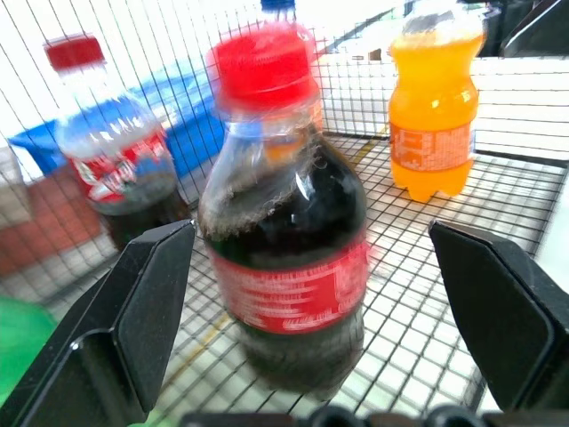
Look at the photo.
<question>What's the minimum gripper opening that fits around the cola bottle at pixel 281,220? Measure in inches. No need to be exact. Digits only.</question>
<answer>2</answer>
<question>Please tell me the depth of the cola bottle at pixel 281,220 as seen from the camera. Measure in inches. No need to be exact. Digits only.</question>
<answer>4</answer>
